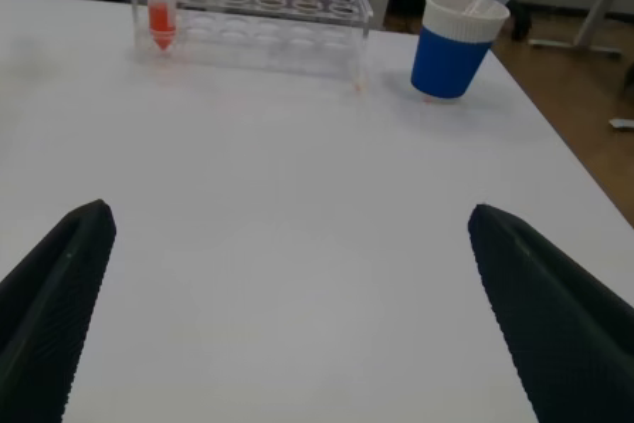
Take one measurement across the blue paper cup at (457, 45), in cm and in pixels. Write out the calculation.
True size ≈ 6.4 cm
Edges: (419, 39), (486, 51)
Apparent size = √((486 - 419)² + (51 - 39)²) = 68 px
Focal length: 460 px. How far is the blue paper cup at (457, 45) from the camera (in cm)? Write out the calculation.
Depth = focal length · true size / apparent size = 460 · 6.4 / 68 = 43.3 cm
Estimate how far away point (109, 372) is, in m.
0.238
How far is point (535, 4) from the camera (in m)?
3.216
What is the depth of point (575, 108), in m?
2.153
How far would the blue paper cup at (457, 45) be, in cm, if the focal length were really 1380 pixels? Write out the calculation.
Depth = focal length · true size / apparent size = 1380 · 6.4 / 68 = 129.9 cm
